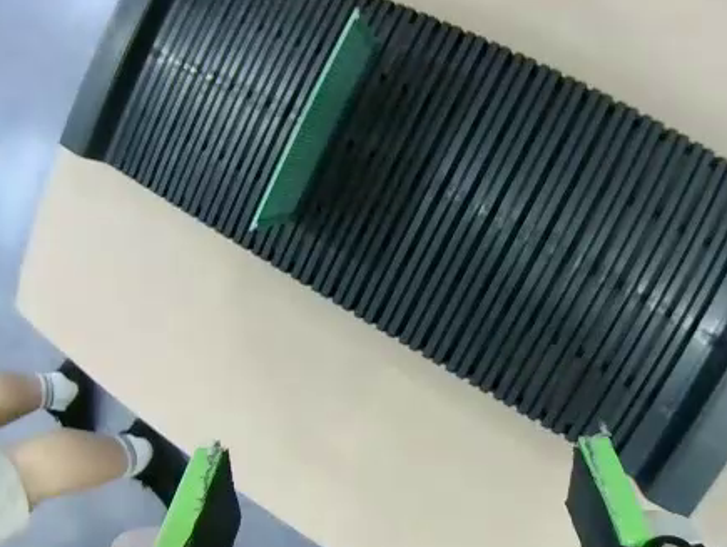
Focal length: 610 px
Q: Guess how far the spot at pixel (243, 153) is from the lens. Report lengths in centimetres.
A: About 38 centimetres
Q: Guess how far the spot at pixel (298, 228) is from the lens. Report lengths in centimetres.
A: About 37 centimetres
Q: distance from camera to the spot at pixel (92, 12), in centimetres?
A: About 153 centimetres
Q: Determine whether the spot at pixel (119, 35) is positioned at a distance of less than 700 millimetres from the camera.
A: Yes
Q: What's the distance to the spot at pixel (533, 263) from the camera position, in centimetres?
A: About 32 centimetres
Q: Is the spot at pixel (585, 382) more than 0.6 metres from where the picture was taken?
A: No
